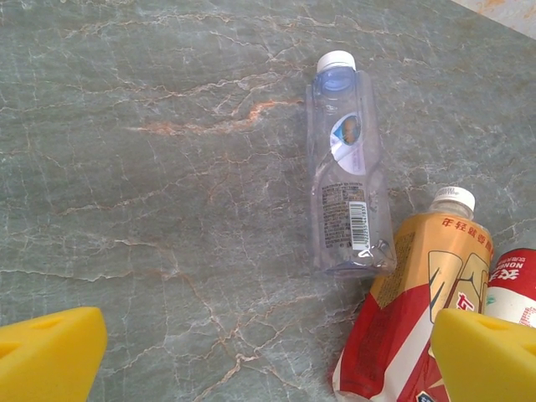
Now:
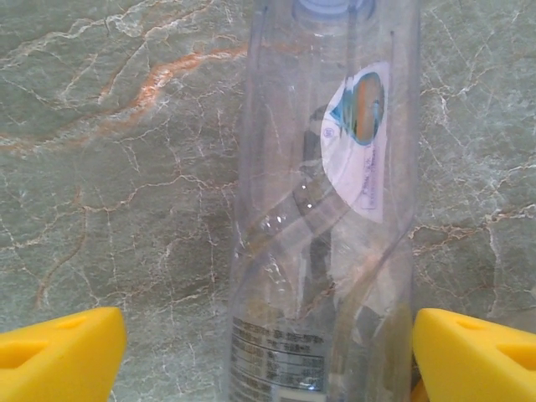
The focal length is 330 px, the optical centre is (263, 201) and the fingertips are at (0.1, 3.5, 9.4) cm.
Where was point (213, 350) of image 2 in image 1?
[291, 234]
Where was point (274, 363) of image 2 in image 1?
[345, 193]
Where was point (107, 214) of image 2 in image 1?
[238, 165]
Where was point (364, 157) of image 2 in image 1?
[352, 150]
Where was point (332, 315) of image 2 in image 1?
[363, 178]
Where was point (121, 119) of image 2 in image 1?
[242, 123]
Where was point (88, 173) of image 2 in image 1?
[228, 145]
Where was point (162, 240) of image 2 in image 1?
[264, 180]
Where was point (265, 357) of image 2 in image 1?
[341, 193]
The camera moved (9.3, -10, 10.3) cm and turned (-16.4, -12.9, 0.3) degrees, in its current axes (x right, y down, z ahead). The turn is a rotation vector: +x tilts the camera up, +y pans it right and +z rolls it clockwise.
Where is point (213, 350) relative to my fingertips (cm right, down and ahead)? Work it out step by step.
In image 1: (291, 234)
Lens distortion: small
With the camera's turn undone = (291, 234) rotated by (16.4, 12.9, -0.3) degrees = (370, 137)
Shift in y = 137 - 350 = -213 px
Pixels from centre = 137 - 201 = -64 px
Depth = (focal length * move down - pixels from centre * move ahead) / shift = (330 * (-10) - (-64) * 10.3) / (-213) = (-3300 - (-659.2)) / (-213) = -2640.8 / (-213) = 12.4 cm
Right of the camera = (x - centre x) * depth / focal length = (213 - 263) * 12.4 / 330 = -1.9 cm
Down from the camera = (y - centre y) * depth / focal length = (350 - 201) * 12.4 / 330 = 5.6 cm
Offset = (right, down, depth) - fingertips = (-1.9, 5.6, 12.4) - (0.1, 3.5, 9.4) = (-2.0, 2.1, 3.0) cm
Would the fingertips close on that exact spot? no
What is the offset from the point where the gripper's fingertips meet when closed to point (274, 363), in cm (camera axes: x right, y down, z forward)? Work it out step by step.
In image 1: (345, 193)
Lens distortion: small
With the camera's turn undone = (345, 193) rotated by (16.4, 12.9, -0.3) degrees = (437, 89)
Shift in y = 89 - 363 = -274 px
Pixels from centre = 89 - 201 = -112 px
Depth = (focal length * move down - pixels from centre * move ahead) / shift = (330 * (-10) - (-112) * 10.3) / (-274) = (-3300 - (-1153.6)) / (-274) = -2146.4 / (-274) = 7.8 cm
Right of the camera = (x - centre x) * depth / focal length = (274 - 263) * 7.8 / 330 = 0.3 cm
Down from the camera = (y - centre y) * depth / focal length = (363 - 201) * 7.8 / 330 = 3.8 cm
Offset = (right, down, depth) - fingertips = (0.3, 3.8, 7.8) - (0.1, 3.5, 9.4) = (0.2, 0.3, -1.6) cm
Would the fingertips close on that exact spot? yes
